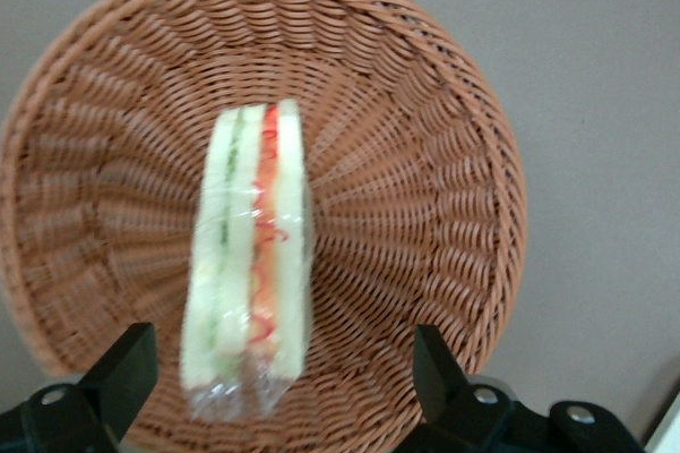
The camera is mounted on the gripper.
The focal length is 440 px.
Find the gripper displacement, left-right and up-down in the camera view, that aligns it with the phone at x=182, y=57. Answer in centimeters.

I can't find the phone in this picture.

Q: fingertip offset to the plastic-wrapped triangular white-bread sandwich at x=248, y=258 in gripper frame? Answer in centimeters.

Left: 1.9 cm, then up: 1.8 cm, then forward: 3.1 cm.

